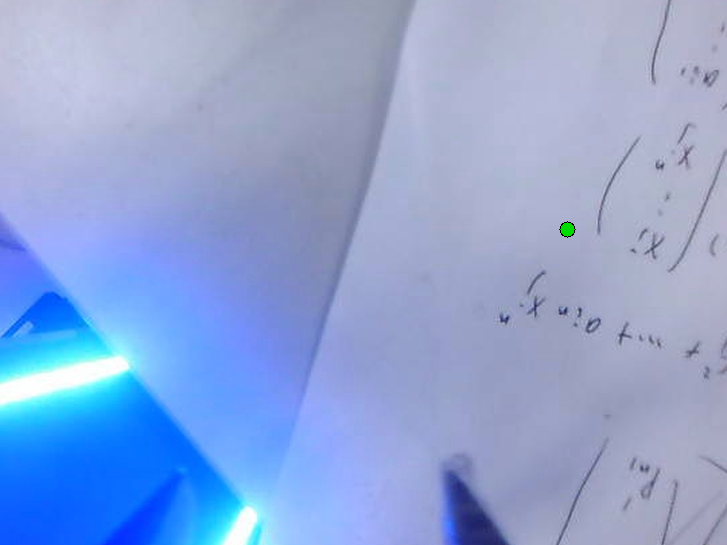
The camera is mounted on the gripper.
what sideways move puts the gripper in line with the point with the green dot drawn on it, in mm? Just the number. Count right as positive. 53
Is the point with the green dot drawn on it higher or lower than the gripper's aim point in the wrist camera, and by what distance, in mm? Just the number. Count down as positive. -9
